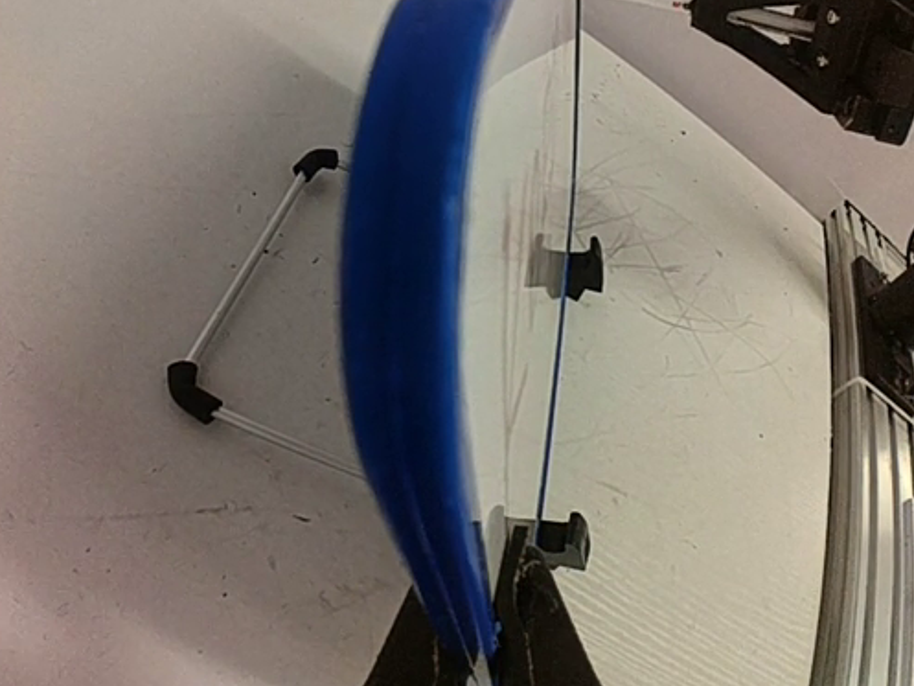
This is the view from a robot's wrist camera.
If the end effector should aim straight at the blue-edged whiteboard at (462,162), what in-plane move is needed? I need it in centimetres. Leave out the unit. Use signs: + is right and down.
[-0.2, -7.6]
